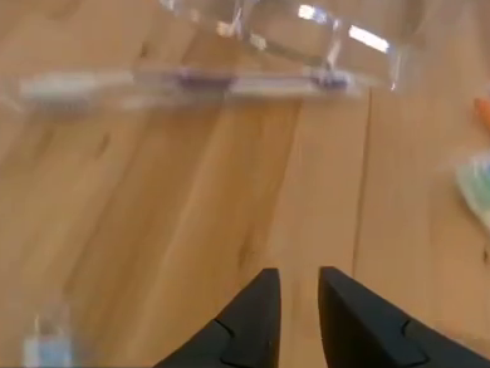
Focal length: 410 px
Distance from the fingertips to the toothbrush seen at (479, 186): 191mm.
